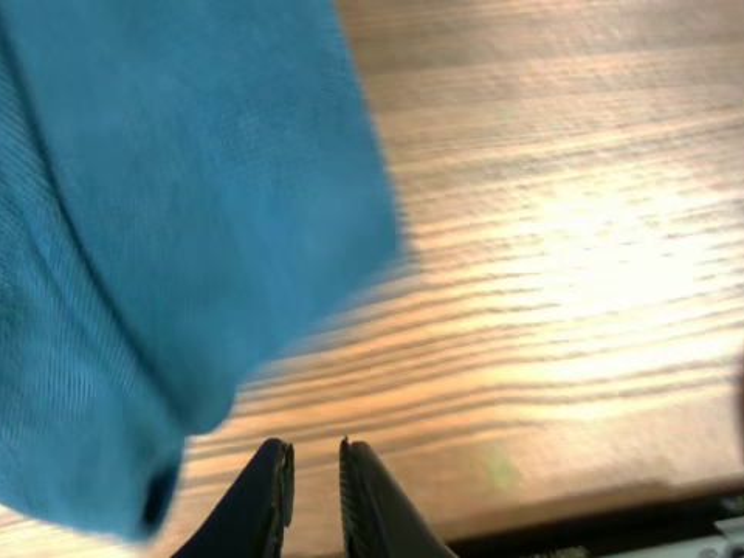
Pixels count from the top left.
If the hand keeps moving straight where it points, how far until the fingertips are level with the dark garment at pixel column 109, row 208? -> Roughly 97 millimetres.
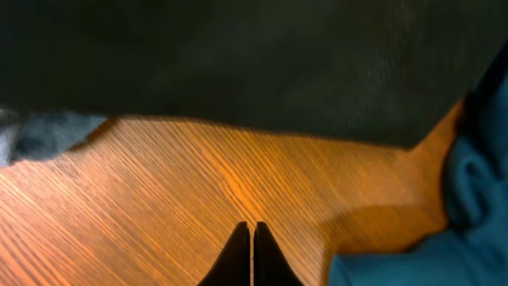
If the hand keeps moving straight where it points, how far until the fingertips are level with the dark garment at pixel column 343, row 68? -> Roughly 30 millimetres.
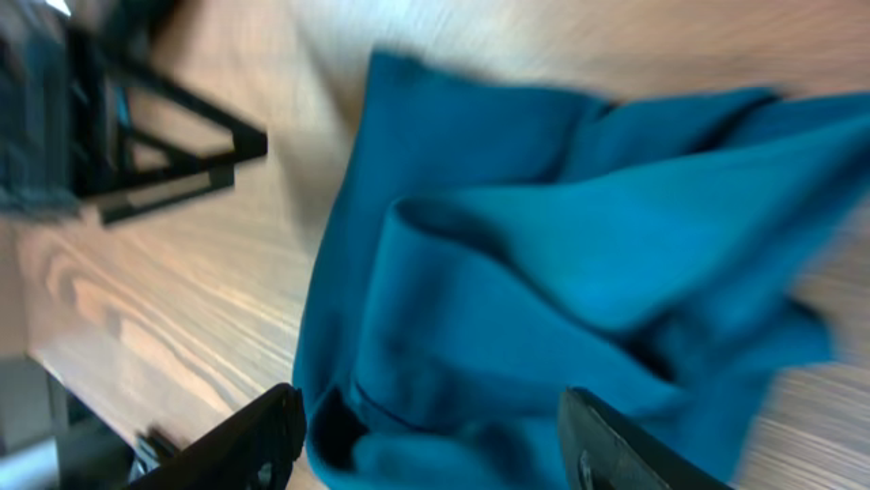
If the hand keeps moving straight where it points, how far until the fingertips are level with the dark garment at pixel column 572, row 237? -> Roughly 117 millimetres.
